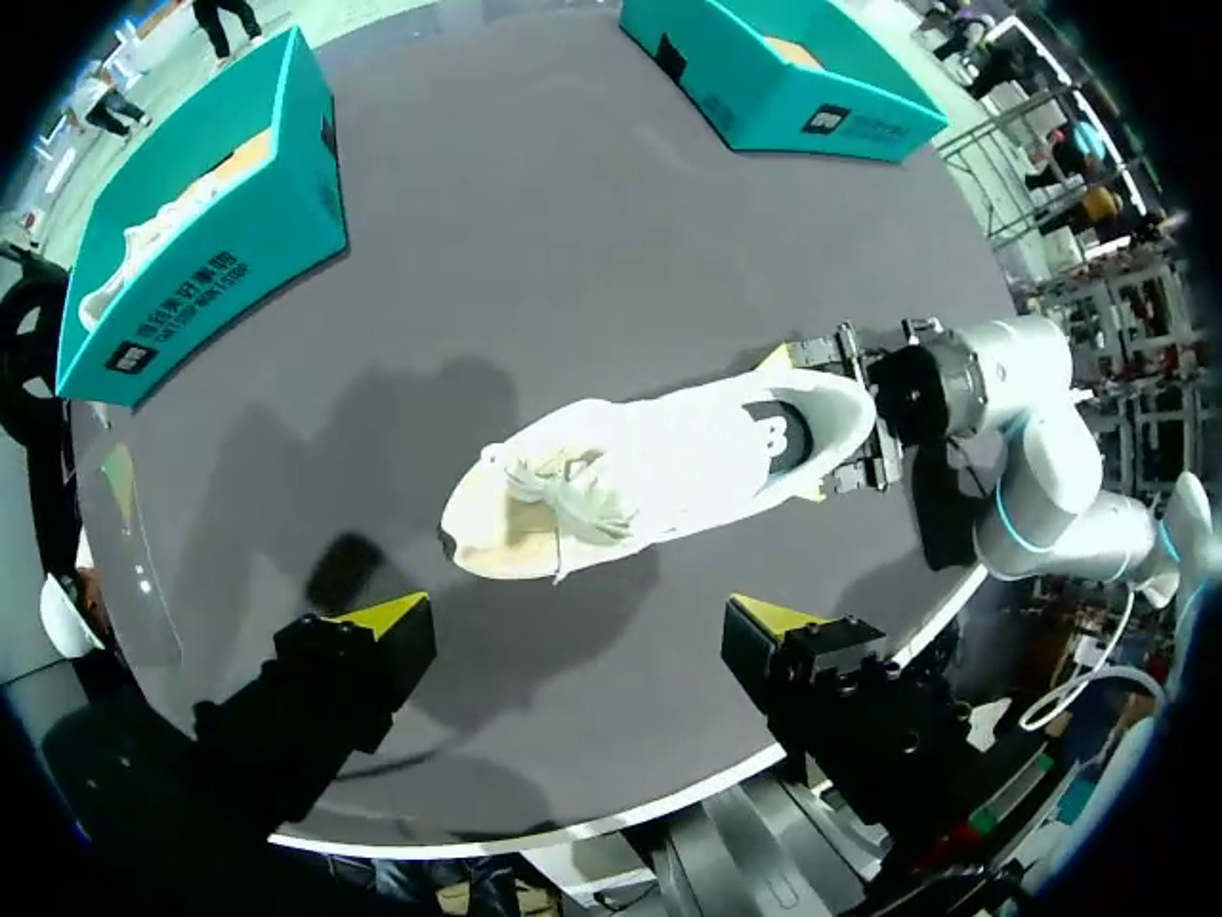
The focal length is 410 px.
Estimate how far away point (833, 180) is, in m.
0.345
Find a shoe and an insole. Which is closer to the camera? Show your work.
Shoe: at (600, 482), depth ≈ 22.0 cm
Insole: at (795, 438), depth ≈ 27.9 cm
Compare the depths: 22.0 < 27.9
Closer to the camera: shoe
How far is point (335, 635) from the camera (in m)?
0.066
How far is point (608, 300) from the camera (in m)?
0.308
